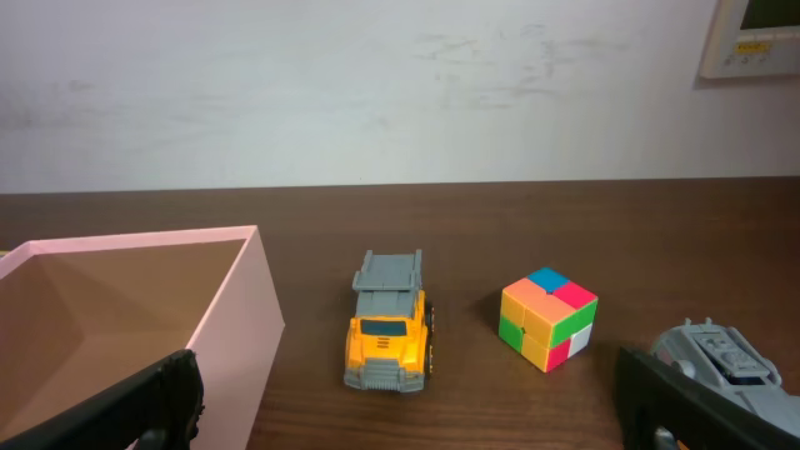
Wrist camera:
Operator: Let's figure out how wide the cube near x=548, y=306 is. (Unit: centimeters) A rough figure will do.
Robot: Approximately 8 centimeters.
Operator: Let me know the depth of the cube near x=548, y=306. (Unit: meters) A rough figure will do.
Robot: Approximately 0.29 meters.
